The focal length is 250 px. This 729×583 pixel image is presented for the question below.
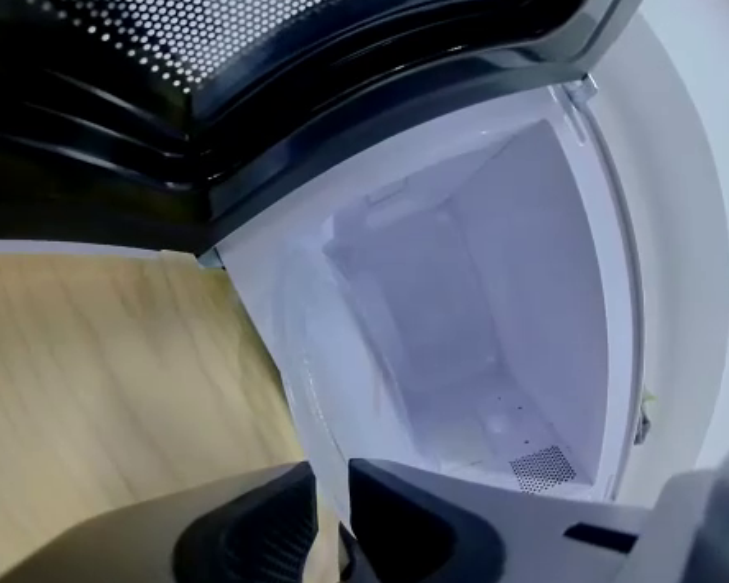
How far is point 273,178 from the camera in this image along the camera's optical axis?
0.109 meters

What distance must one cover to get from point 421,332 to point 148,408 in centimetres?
37.4

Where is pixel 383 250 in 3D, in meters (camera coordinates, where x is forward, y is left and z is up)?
(0.386, -0.029, 0.063)

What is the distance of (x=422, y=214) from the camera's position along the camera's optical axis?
0.367 metres

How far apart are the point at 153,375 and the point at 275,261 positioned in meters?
0.092

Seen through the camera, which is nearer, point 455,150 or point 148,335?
point 148,335

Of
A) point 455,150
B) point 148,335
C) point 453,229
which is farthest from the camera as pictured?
point 453,229

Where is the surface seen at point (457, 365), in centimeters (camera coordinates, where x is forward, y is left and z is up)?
(39.1, -15.6, -11.8)

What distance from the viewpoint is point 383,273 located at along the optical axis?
0.394m

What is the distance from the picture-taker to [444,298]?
39.1 cm

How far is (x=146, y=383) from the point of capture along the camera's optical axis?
87 millimetres

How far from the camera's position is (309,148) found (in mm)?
104

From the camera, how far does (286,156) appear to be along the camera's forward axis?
0.105 meters

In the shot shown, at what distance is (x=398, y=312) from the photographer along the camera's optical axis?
40.1 cm

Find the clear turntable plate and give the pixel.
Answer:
(299,368)

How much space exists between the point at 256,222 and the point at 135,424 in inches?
4.87

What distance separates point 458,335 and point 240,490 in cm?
38.6

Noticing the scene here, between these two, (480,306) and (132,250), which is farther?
(480,306)
